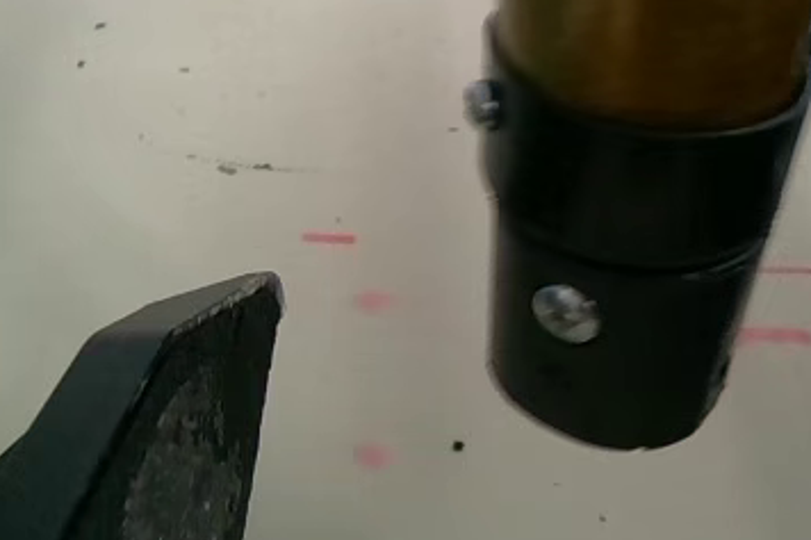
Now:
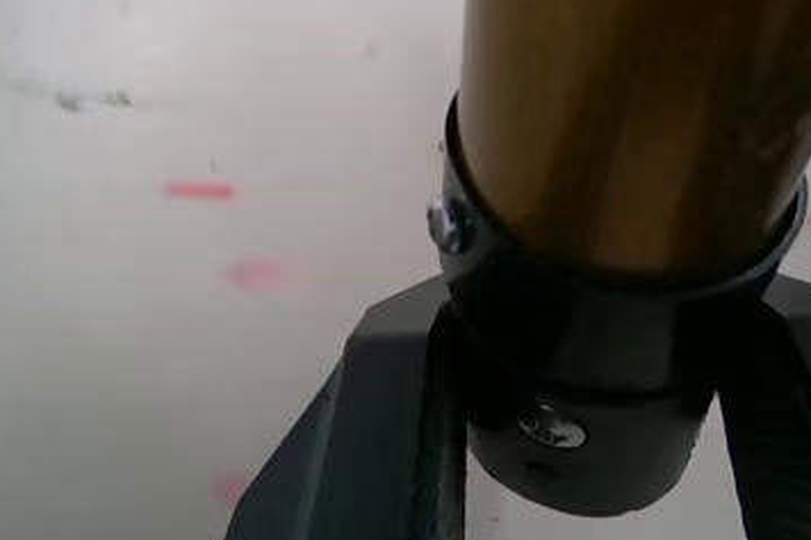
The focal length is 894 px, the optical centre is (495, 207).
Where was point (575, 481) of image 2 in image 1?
on the gripper
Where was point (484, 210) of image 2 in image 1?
on the gripper
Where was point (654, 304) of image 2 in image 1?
on the gripper
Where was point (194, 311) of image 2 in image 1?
[332, 329]
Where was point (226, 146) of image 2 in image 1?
[347, 205]
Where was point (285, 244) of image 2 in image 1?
[396, 281]
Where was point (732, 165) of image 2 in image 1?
on the gripper
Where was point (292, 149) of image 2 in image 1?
[397, 207]
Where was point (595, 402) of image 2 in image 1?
on the gripper
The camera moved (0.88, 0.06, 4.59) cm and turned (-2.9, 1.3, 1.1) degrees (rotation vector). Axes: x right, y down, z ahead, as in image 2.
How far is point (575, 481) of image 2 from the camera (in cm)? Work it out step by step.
Match in image 1: it moves with the camera, so can't triangulate
Estimated depth ≈ 8.6 cm
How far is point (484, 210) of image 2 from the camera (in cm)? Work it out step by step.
Match in image 1: it moves with the camera, so can't triangulate
Estimated depth ≈ 7.0 cm
